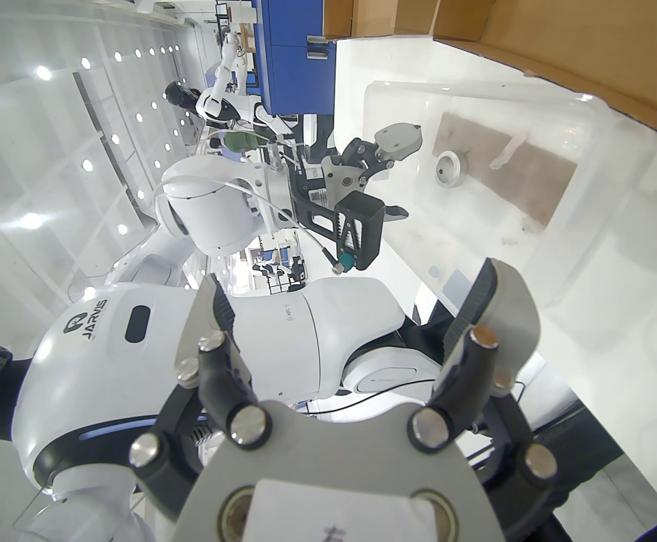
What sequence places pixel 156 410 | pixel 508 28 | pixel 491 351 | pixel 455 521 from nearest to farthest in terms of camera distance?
pixel 455 521 → pixel 491 351 → pixel 508 28 → pixel 156 410

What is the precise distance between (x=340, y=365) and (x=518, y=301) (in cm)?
41.4

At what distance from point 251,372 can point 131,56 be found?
718.2cm

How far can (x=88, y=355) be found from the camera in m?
0.28

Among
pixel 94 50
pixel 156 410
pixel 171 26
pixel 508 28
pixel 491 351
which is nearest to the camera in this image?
pixel 491 351

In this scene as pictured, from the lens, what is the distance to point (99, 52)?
3.63 meters

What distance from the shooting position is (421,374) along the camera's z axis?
0.50 metres

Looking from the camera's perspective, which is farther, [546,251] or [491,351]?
[546,251]

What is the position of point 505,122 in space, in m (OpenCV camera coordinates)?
(0.178, -0.149, 0.262)

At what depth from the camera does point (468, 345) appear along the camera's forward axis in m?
0.08

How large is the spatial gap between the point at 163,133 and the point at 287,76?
6369 mm

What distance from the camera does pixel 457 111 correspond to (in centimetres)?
31.7

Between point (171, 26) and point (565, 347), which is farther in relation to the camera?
point (171, 26)

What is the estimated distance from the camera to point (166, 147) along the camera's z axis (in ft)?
19.09

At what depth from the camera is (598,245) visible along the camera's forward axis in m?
0.21

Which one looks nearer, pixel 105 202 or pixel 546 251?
pixel 546 251

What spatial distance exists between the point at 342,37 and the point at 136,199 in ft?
19.96

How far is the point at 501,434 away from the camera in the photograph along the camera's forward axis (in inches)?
2.74

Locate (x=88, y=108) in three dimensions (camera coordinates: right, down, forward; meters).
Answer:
(-4.182, -2.501, 3.579)

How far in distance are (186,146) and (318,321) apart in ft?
25.89

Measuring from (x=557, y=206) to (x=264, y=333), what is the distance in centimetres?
43.6

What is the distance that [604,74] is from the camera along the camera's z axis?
17.2 centimetres

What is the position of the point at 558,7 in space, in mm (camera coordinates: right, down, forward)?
(185, -217, 187)
